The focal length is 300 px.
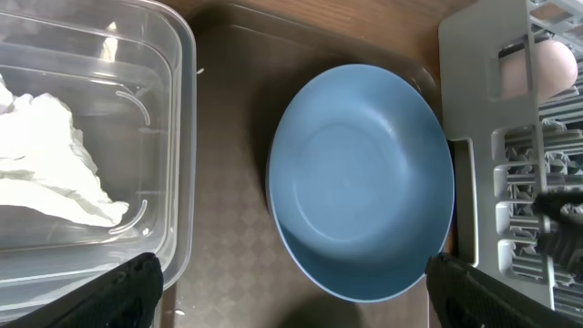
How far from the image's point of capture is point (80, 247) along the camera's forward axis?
194 mm

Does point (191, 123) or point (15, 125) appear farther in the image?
point (15, 125)

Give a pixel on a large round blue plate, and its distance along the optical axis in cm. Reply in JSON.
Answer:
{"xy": [364, 182], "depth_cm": 30.4}

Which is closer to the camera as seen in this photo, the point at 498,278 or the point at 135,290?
the point at 135,290

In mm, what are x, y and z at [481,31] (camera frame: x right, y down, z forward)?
(217, -155, 340)

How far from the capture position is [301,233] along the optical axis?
0.27 metres

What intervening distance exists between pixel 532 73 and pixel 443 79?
10.1 centimetres

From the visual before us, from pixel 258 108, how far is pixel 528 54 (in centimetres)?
27.8

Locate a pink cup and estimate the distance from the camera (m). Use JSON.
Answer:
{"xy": [543, 66], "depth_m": 0.306}

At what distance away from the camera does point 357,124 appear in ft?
0.99

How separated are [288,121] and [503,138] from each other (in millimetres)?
243

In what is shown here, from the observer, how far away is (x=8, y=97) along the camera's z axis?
0.544 ft

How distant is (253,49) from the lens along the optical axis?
0.873 feet

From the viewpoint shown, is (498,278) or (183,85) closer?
(183,85)

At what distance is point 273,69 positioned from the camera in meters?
0.27

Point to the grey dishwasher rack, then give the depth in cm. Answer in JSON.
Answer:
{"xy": [474, 182], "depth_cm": 33.9}

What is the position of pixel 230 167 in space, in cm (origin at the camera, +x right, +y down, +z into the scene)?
(-5.3, 0.2, 24.7)

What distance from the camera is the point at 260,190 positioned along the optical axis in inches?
10.12

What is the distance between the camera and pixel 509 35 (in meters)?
0.31

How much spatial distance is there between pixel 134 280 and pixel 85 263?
15.0cm
